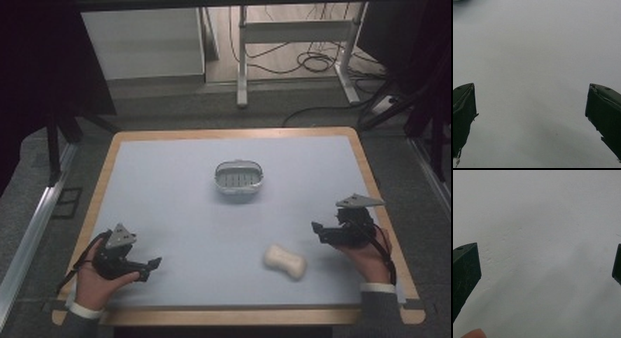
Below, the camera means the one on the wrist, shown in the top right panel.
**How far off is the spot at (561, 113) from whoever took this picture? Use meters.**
0.152 meters

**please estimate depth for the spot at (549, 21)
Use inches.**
8.5 inches

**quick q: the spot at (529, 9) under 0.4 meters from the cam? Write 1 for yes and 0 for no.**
1

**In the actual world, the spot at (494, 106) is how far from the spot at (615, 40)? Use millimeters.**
174 millimeters

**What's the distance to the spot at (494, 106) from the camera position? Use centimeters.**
14.8 centimeters

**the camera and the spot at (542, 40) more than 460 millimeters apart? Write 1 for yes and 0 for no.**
0

